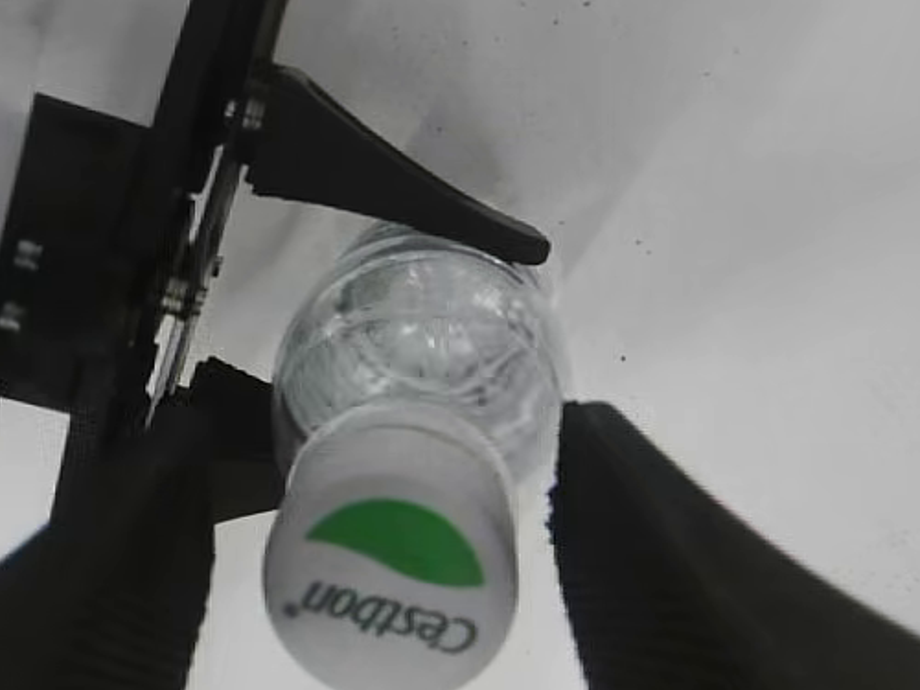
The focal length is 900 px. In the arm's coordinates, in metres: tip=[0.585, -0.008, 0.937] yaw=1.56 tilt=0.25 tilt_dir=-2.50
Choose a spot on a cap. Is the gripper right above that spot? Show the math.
Cap: pixel (385, 560)
Going straight down, the gripper lands at: (385, 474)
Gap right in the picture ~ 0.002 m
Gap up in the picture ~ -0.003 m
Picture right, in the arm's axes = (cos(yaw), sin(yaw)) = (cos(1.56), sin(1.56)) = (0.011, 1.000)
Picture up, in the arm's axes = (-sin(yaw), cos(yaw)) = (-1.000, 0.011)
Move = gap right * picture right + gap up * picture up = 0.002 * (0.011, 1.000) + (-0.003) * (-1.000, 0.011) = (0.003, 0.002) m
Target = tip + move = (0.585, -0.008) + (0.003, 0.002) = (0.588, -0.006) m
Length of the move = sqrt(0.003**2 + 0.002**2) = 0.004 m
Lined up (within 0.02 m)? 0.004 < 0.02, so yes
